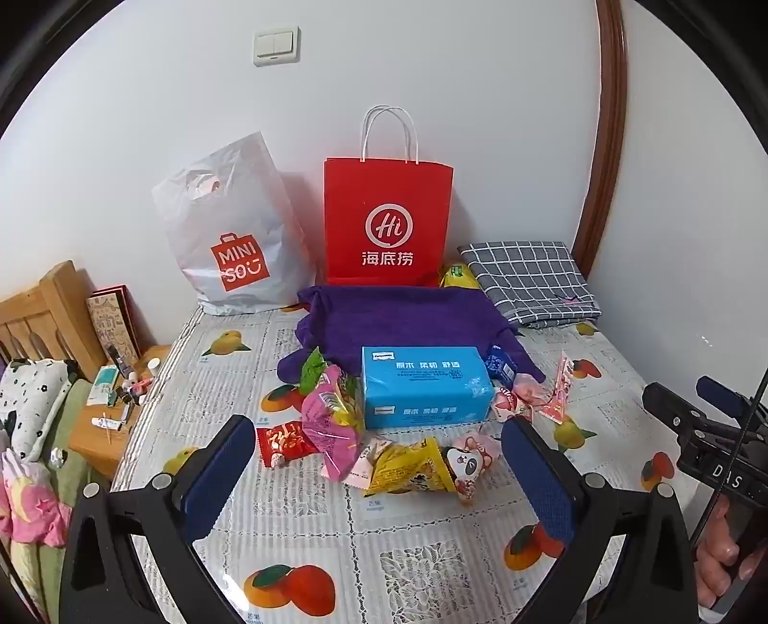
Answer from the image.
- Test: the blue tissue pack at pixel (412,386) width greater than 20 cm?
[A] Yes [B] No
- [B] No
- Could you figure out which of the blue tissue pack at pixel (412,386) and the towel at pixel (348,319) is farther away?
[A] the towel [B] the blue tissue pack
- [A] the towel
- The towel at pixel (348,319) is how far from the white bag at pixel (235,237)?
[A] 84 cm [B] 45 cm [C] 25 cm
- [C] 25 cm
